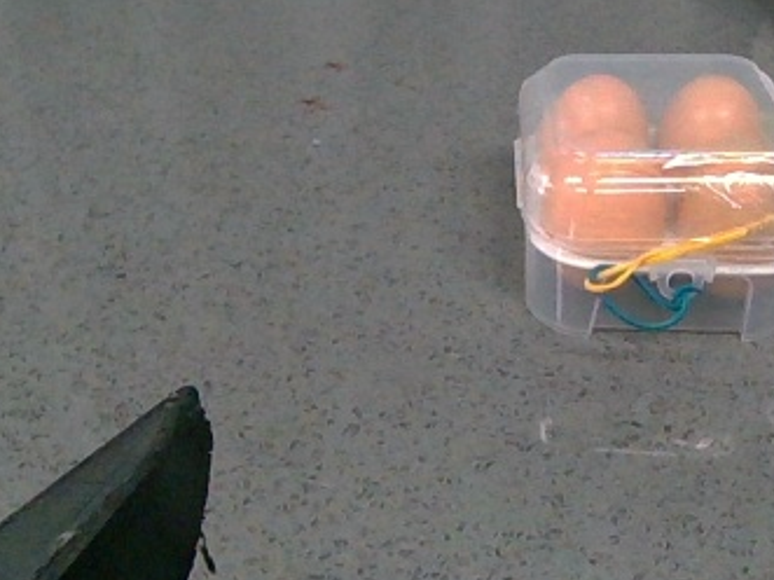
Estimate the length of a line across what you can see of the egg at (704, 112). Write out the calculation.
Real size: about 3.5 cm
Opposite edges: (665, 112), (761, 112)
Size in pixels = 761 - 665 = 96 px
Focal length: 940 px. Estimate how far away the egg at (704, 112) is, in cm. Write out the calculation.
Depth = focal length * real size / size in pixels = 940 * 3.5 / 96 = 34.3 cm
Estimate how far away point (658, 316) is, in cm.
31.8
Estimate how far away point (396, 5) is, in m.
0.591
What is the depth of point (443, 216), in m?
0.382
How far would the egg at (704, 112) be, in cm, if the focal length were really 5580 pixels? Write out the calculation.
Depth = focal length * real size / size in pixels = 5580 * 3.5 / 96 = 203.4 cm
